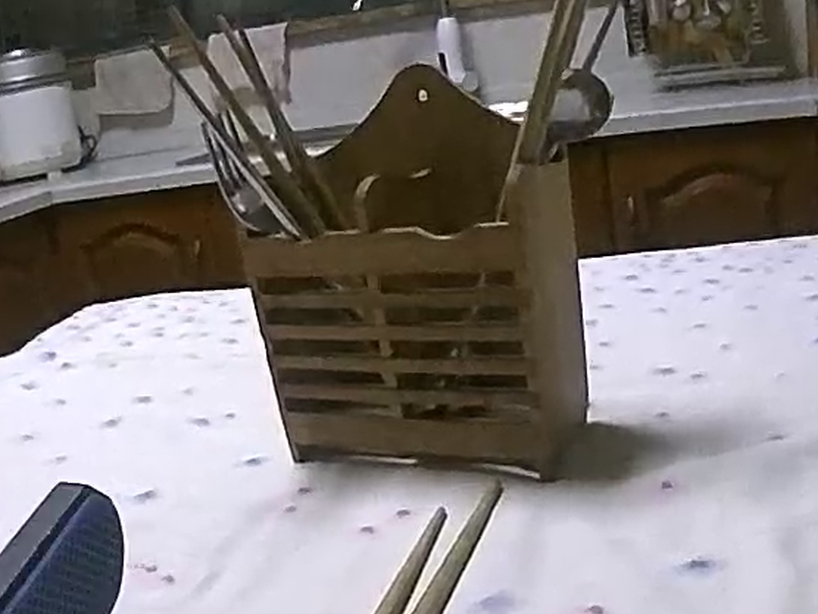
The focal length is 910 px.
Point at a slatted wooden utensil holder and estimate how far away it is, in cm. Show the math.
Pixel: (412, 345)
Opposite edges: (394, 82), (428, 462)
Size in the image = sqrt((428 - 394)^2 + (462 - 82)^2) = 382 px
Physical size: about 18.6 cm
Depth = focal length * physical size / size in the image = 910 * 18.6 / 382 = 44.3 cm
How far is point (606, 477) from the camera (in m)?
0.381
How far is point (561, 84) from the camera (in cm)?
39.4
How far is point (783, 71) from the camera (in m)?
1.787
